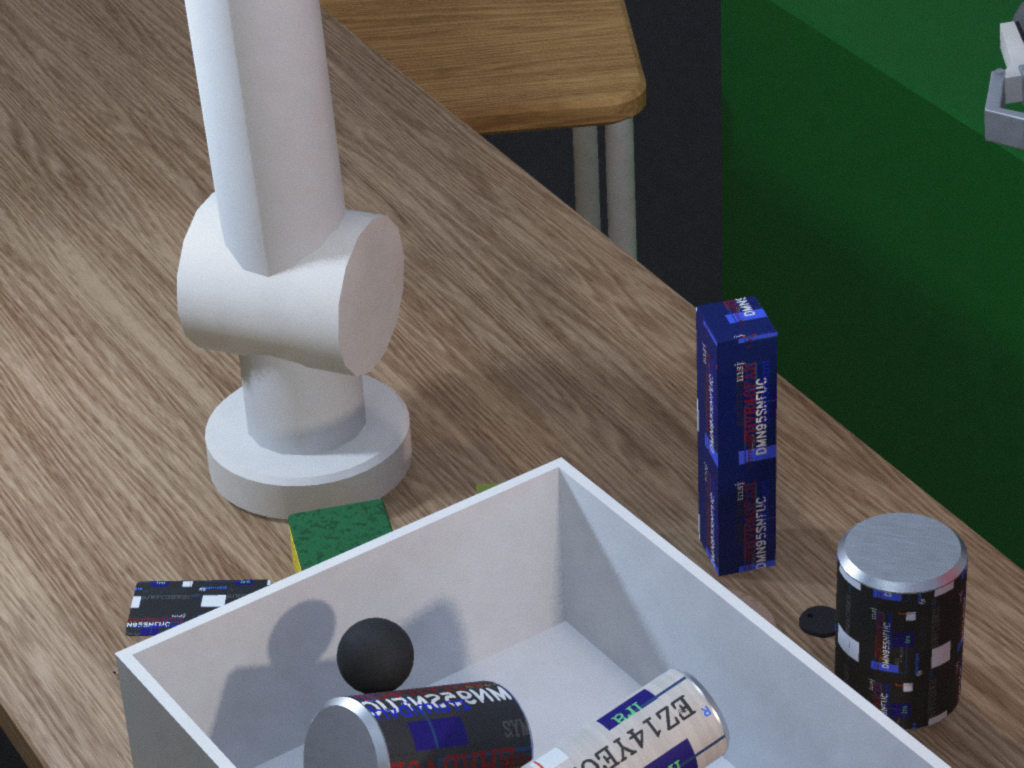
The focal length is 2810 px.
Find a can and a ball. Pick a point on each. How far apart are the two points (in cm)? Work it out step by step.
Can: at (902, 616), depth ≈ 158.4 cm
Ball: at (375, 656), depth ≈ 153.1 cm
Offset across the image ≈ 29.5 cm
Depth offset = 158.4 − 153.1 = 5.3 cm
Straight-line distance = √(offset across the image² + depth offset²) = √(29.5² + 5.3²) = 30.0 cm
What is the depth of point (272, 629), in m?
1.592
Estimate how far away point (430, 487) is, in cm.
186.0
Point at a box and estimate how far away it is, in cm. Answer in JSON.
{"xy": [737, 434], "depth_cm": 170.8}
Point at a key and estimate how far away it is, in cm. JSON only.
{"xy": [818, 621], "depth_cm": 172.0}
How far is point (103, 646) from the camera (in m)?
1.737
